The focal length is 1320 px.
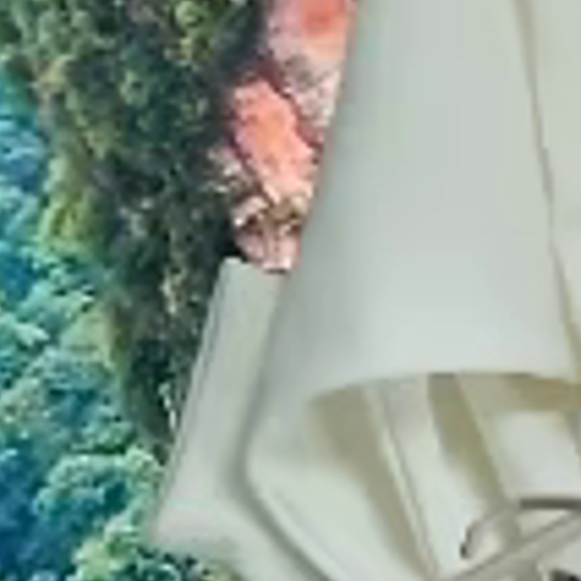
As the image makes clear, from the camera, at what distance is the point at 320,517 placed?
1.283ft

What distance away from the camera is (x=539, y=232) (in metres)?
0.407

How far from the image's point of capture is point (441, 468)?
15.43 inches

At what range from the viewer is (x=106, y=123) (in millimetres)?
399

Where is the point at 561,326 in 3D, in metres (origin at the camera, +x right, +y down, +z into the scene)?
(0.083, 0.011, 0.404)

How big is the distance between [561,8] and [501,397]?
127 millimetres

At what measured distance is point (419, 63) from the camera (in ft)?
1.300

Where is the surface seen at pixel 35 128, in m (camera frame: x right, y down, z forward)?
(-0.073, -0.046, 0.391)

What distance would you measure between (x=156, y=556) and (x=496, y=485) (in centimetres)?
10.6

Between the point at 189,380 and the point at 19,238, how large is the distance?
6.4cm

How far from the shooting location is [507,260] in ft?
1.305

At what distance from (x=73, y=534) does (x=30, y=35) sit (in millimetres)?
145

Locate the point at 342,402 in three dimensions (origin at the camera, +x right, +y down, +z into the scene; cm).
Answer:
(1.5, 3.3, 38.3)

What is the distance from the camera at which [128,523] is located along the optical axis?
1.266 ft

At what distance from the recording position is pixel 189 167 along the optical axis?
40.7 centimetres

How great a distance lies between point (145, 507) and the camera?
388mm

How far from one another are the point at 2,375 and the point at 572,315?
0.581ft

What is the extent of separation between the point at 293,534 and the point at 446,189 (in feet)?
0.370
